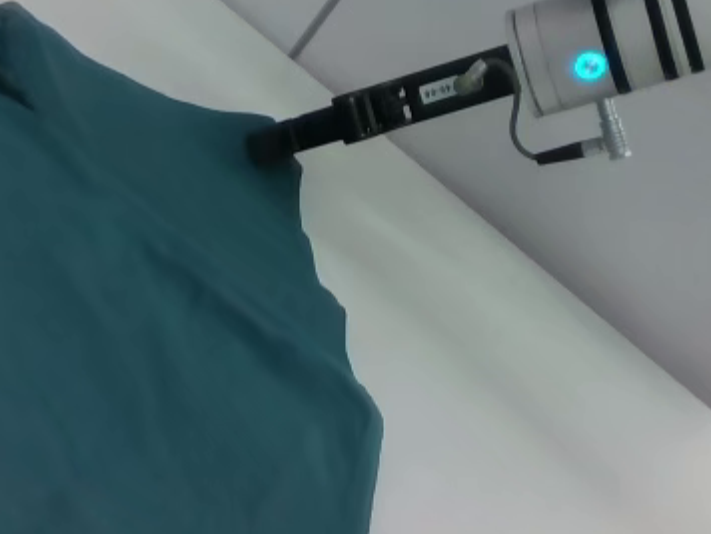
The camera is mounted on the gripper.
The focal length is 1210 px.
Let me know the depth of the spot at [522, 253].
~803 millimeters

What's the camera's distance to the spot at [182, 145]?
~589 millimeters

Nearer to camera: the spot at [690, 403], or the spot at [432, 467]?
the spot at [432, 467]

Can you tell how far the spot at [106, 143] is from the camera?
~538 millimeters

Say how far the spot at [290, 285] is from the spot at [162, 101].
~133 millimeters

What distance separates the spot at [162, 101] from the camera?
~610 millimeters

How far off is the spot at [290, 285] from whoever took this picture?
~544 millimeters

